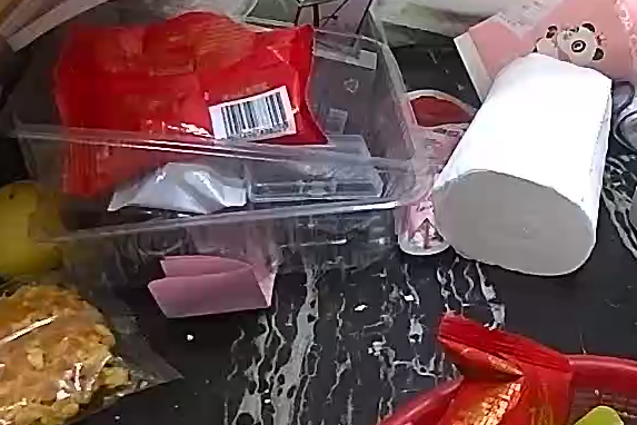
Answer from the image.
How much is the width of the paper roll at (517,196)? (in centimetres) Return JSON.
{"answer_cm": 7.3}
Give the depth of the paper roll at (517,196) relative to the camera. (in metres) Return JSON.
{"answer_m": 0.314}
